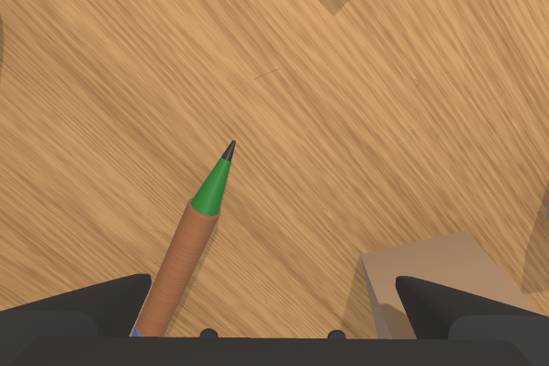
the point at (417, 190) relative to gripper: 0.074 m right, then 0.024 m up, then 0.051 m forward
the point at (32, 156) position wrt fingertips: 0.118 m left, then 0.042 m up, then 0.045 m forward
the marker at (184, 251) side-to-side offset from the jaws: 0.044 m left
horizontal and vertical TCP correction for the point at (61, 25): 0.091 m left, then 0.101 m up
